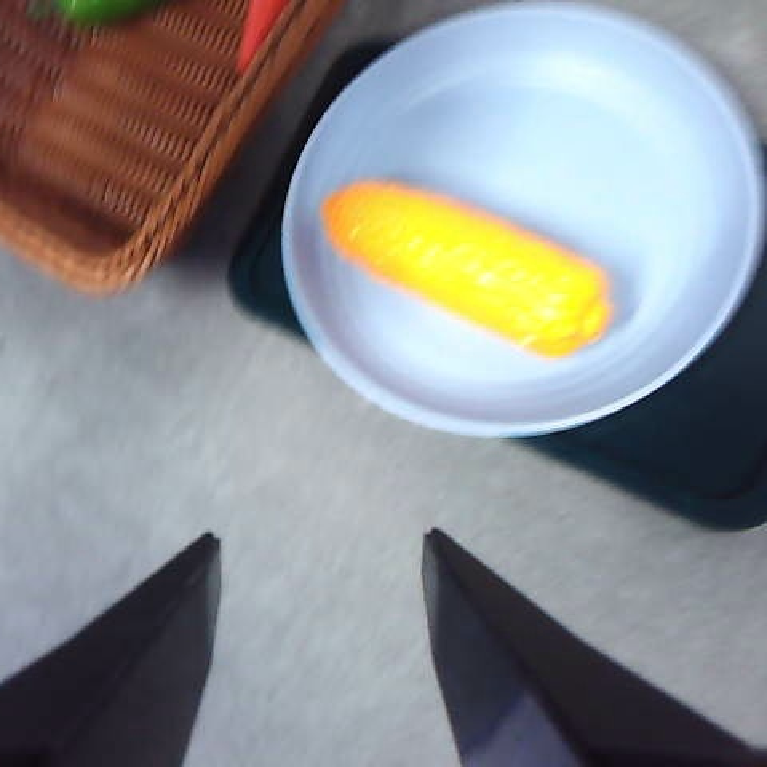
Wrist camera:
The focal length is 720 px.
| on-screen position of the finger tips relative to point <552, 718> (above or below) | above |
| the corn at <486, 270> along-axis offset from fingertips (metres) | 0.19 |
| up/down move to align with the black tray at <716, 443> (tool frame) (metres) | down: 0.06 |
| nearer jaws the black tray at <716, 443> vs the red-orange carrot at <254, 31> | black tray |
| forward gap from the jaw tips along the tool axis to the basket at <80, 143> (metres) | 0.33 |
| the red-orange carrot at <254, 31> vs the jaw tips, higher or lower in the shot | higher |
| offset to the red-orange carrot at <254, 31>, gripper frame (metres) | left: 0.03 / up: 0.10 / forward: 0.29 |
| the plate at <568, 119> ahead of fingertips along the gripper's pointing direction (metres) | 0.26 |
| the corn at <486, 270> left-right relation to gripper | right |
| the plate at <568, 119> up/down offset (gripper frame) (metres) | up: 0.06 |
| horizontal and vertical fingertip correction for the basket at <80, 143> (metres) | left: 0.14 / up: 0.05 |
